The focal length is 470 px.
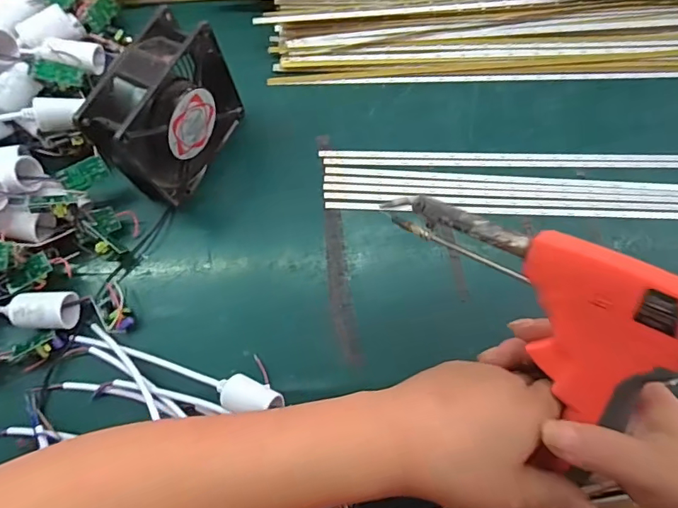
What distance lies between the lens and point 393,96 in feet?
1.569

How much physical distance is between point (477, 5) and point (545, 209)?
0.225m

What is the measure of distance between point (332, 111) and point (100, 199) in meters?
0.237

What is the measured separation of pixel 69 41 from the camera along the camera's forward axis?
0.450 m

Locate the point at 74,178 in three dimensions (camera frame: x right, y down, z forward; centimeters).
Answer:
(-22.5, -6.5, 42.2)

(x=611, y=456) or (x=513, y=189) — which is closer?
(x=611, y=456)

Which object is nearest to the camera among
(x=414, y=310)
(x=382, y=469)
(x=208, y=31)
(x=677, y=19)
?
(x=382, y=469)

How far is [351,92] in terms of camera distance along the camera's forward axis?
18.84 inches

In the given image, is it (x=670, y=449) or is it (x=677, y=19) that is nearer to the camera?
(x=670, y=449)

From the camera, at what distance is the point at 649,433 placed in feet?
0.790

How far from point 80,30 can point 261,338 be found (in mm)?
352

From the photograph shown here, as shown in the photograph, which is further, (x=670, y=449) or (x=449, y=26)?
(x=449, y=26)

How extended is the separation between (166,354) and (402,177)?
0.849ft

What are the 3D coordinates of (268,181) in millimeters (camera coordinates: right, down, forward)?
(-65, -69, 453)

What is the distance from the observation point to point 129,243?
1.449ft

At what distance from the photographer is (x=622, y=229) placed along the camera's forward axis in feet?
1.351

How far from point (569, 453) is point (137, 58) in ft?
1.245

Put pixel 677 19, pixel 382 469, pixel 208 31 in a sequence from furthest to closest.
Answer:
pixel 677 19
pixel 208 31
pixel 382 469

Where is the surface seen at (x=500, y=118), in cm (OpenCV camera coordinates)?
(16.4, -13.7, 46.4)

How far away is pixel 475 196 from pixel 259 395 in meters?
0.262

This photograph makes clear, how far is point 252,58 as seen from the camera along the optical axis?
492 millimetres

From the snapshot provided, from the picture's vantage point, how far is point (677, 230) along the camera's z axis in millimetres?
427

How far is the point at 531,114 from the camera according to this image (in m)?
0.471
